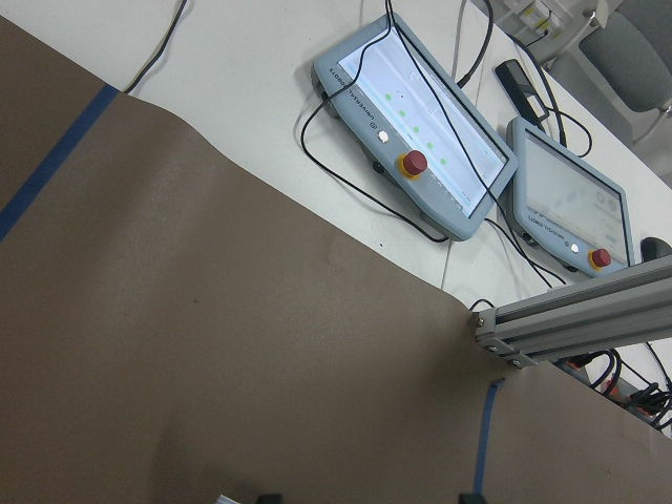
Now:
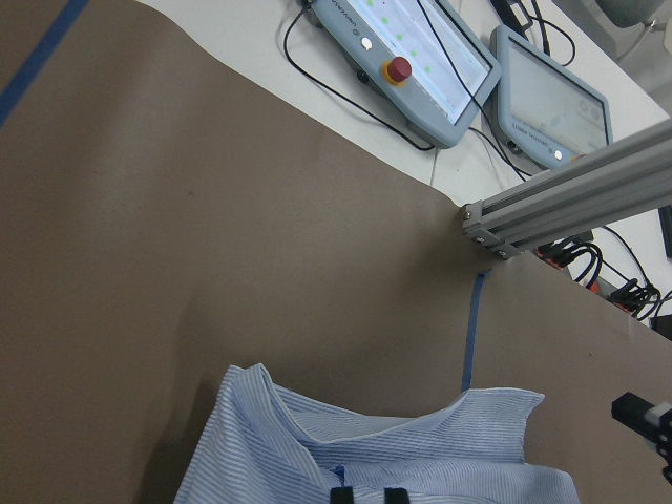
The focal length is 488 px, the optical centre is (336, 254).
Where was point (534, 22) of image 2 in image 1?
[551, 113]
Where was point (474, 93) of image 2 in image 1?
[489, 186]
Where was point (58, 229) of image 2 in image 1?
[53, 342]
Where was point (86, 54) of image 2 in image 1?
[102, 159]
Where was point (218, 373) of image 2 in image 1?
[206, 501]
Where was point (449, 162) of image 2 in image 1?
[464, 253]
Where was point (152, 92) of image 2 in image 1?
[165, 197]
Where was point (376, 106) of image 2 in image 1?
[391, 198]
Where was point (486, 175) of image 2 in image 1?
[501, 268]
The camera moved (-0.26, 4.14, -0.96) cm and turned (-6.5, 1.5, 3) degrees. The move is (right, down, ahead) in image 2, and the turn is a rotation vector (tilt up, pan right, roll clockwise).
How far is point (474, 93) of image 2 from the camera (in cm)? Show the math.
Same point in image 1: (489, 186)
Lens distortion: small
Corrected for the turn = (489, 186) rotated by (6.5, -1.5, -3) degrees = (473, 121)
Parallax in y = 121 - 93 = 28 px
Pixels from centre = 121 - 254 = -133 px
Depth = (focal length * move down - pixels from centre * move ahead) / parallax = (488 * 4.14 - (-133) * (-0.96)) / 28 = (2020.32 - 127.68) / 28 = 1892.64 / 28 = 67.6 cm
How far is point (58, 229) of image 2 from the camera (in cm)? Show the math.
Same point in image 1: (53, 342)
Lens distortion: small
Corrected for the turn = (53, 342) rotated by (6.5, -1.5, -3) degrees = (44, 302)
Parallax in y = 302 - 229 = 73 px
Pixels from centre = 302 - 254 = 48 px
Depth = (focal length * move down - pixels from centre * move ahead) / parallax = (488 * 4.14 - 48 * (-0.96)) / 73 = (2020.32 - (-46.08)) / 73 = 2066.4 / 73 = 28.3 cm
